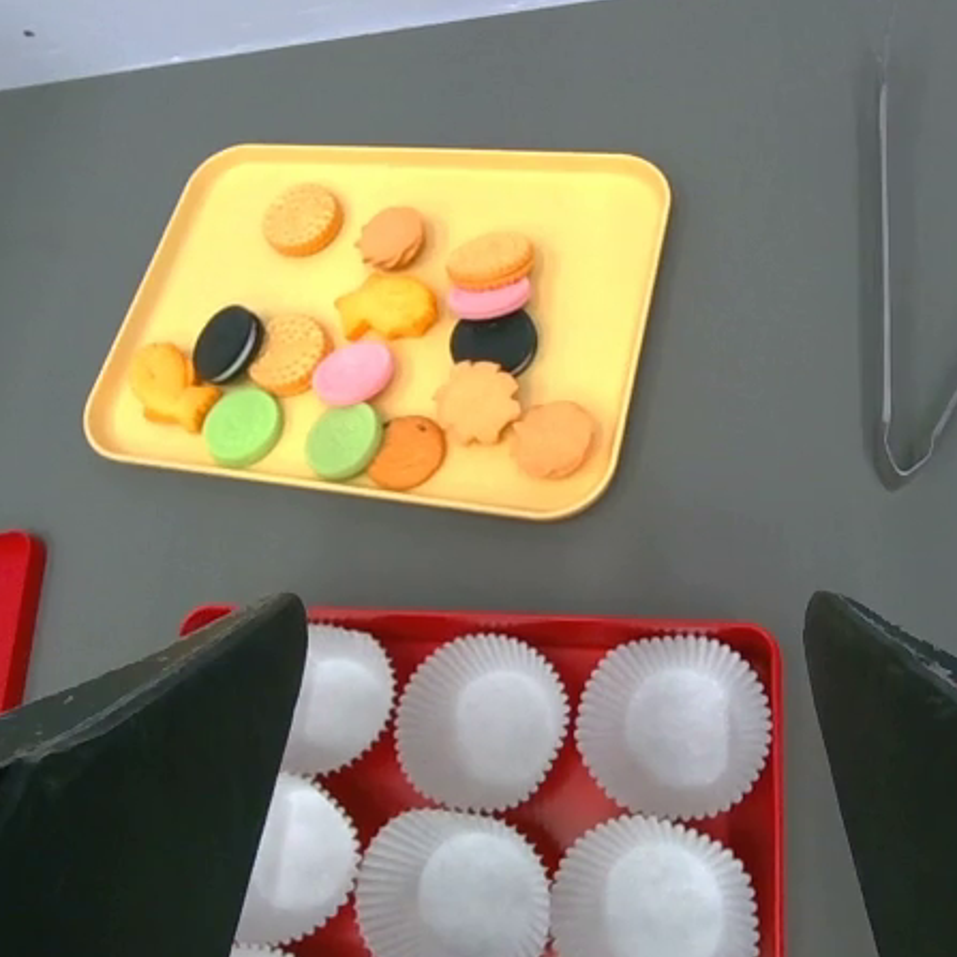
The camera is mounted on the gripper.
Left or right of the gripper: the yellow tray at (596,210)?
right
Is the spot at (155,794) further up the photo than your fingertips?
nope
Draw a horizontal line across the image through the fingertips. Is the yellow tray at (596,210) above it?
yep
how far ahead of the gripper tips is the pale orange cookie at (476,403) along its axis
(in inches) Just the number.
8.9
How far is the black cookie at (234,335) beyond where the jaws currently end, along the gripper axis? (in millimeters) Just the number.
284
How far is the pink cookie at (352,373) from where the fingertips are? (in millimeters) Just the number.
328
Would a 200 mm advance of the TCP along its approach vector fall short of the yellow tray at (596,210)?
yep
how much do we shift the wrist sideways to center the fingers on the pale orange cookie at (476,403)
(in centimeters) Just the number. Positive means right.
-4.4
